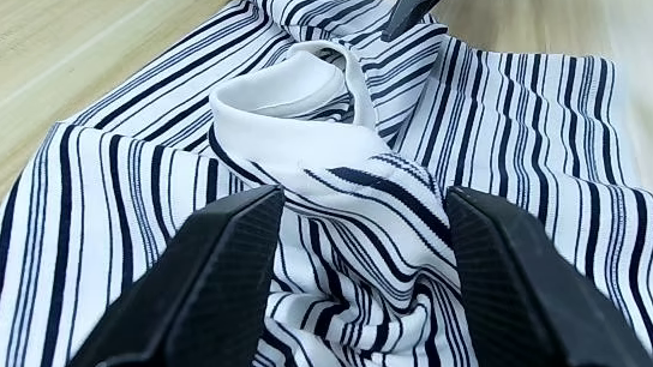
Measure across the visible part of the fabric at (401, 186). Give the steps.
True size ~ 25.3 cm
Edge pixels: (13, 186), (636, 186)
Apparent size = 636 - 13 = 623 px
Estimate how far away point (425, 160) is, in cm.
17.3
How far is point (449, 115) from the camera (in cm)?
19.5
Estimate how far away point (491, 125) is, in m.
0.193
